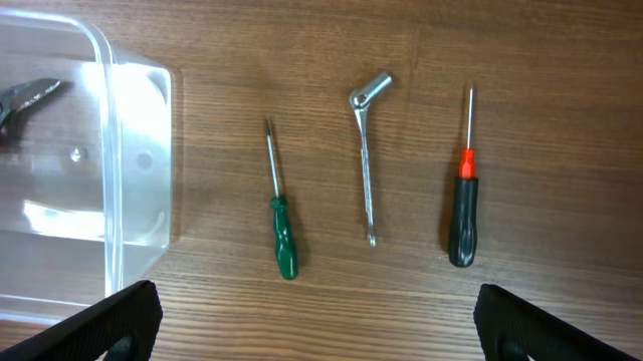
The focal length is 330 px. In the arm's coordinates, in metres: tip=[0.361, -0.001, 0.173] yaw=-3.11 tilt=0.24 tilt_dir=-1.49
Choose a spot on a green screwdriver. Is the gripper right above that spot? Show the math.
Green screwdriver: at (284, 247)
Spot straight below the gripper: (322, 179)
Error right in the image ≈ -0.031 m
Error up in the image ≈ -0.055 m
Image right, in the arm's axes = (cos(yaw), sin(yaw)) = (cos(-3.11), sin(-3.11)) = (-1.000, -0.032)
Image up, in the arm's axes = (-sin(yaw), cos(yaw)) = (0.032, -1.000)
Move = error right * image right + error up * image up = -0.031 * (-1.000, -0.032) + (-0.055) * (0.032, -1.000) = (0.029, 0.056) m
New position = tip + move = (0.361, -0.001) + (0.029, 0.056) = (0.390, 0.055) m
Length of the move = sqrt(0.029^2 + 0.056^2) = 0.063 m
Lined up (within 0.02 m)? 0.063 >= 0.02, so no
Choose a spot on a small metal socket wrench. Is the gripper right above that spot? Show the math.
Small metal socket wrench: at (363, 95)
Spot straight below the gripper: (322, 179)
Error right in the image ≈ 0.032 m
Error up in the image ≈ 0.069 m
Image right, in the arm's axes = (cos(yaw), sin(yaw)) = (cos(-3.11), sin(-3.11)) = (-1.000, -0.032)
Image up, in the arm's axes = (-sin(yaw), cos(yaw)) = (0.032, -1.000)
Move = error right * image right + error up * image up = 0.032 * (-1.000, -0.032) + 0.069 * (0.032, -1.000) = (-0.030, -0.070) m
New position = tip + move = (0.361, -0.001) + (-0.030, -0.070) = (0.331, -0.071) m
Length of the move = sqrt((-0.030)^2 + (-0.070)^2) = 0.076 m
Lined up (within 0.02 m)? 0.076 >= 0.02, so no
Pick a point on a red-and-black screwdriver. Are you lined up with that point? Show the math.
Red-and-black screwdriver: at (463, 235)
Spot straight below the gripper: (322, 179)
Error right in the image ≈ 0.115 m
Error up in the image ≈ -0.042 m
Image right, in the arm's axes = (cos(yaw), sin(yaw)) = (cos(-3.11), sin(-3.11)) = (-1.000, -0.032)
Image up, in the arm's axes = (-sin(yaw), cos(yaw)) = (0.032, -1.000)
Move = error right * image right + error up * image up = 0.115 * (-1.000, -0.032) + (-0.042) * (0.032, -1.000) = (-0.116, 0.038) m
New position = tip + move = (0.361, -0.001) + (-0.116, 0.038) = (0.245, 0.037) m
Length of the move = sqrt((-0.116)^2 + 0.038^2) = 0.122 m
Lined up (within 0.02 m)? 0.122 >= 0.02, so no
